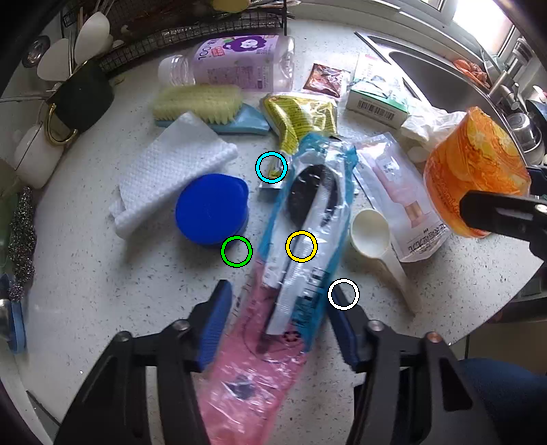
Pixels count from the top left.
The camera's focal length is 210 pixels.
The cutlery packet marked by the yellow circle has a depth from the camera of 101 mm.
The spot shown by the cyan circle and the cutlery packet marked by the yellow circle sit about 62 mm from each other.
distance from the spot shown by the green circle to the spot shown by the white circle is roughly 65 mm
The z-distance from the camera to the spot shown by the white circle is 96 mm.
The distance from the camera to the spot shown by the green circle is 122 mm.
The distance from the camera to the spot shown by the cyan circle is 135 mm.
